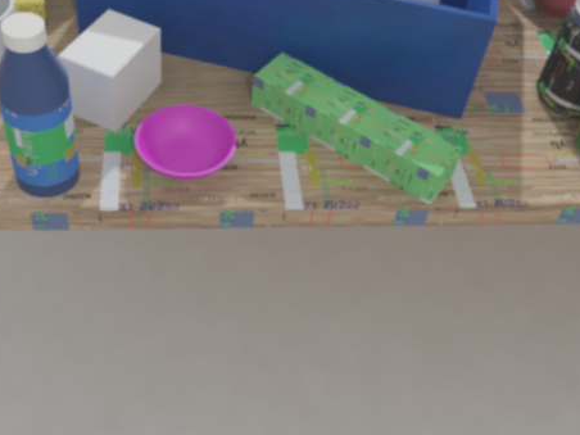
- Order point <57, 69> and point <281, 87> by distance to the camera: which is closest?
- Comparing point <57, 69> with point <281, 87>, the nearer to the camera is point <57, 69>.
- Order point <118, 40> and point <277, 320> by distance to the camera: which is closest?
- Comparing point <118, 40> with point <277, 320>, the nearer to the camera is point <118, 40>.
- Order point <69, 59> and point <187, 389> by distance to the camera: which is closest?
- Comparing point <69, 59> with point <187, 389>, the nearer to the camera is point <69, 59>.
